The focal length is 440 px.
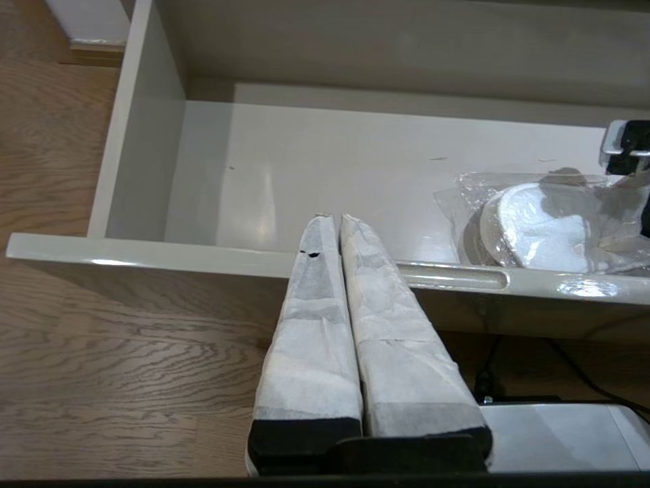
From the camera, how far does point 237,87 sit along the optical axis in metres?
0.59

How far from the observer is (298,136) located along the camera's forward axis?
1.880 feet

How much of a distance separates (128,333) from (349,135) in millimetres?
608

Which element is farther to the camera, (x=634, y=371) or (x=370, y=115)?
(x=634, y=371)

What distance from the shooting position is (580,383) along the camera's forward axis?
0.90m

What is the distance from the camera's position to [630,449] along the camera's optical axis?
2.010 ft

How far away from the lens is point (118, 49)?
3.315ft

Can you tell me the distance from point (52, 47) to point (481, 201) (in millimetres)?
1085

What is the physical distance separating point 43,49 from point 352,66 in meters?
0.93

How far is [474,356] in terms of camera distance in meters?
0.90

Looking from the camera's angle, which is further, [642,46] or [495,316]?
[642,46]

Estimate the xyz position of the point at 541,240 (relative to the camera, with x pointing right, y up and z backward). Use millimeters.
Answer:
(239, 4, -506)

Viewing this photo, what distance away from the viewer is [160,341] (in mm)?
868

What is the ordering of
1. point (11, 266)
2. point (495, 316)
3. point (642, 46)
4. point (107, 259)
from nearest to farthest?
point (107, 259) → point (495, 316) → point (642, 46) → point (11, 266)

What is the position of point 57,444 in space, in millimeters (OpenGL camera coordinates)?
(-509, -381, -798)

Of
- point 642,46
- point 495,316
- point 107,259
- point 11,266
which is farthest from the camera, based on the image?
point 11,266

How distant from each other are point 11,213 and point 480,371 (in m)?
1.04

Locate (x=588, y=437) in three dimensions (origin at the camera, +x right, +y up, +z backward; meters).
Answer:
(0.348, -0.257, -0.601)

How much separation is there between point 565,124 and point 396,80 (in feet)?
0.76

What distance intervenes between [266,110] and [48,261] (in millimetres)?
359

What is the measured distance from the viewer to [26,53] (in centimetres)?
105.1

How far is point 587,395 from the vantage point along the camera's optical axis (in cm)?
89.4

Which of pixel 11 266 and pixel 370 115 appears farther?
pixel 11 266
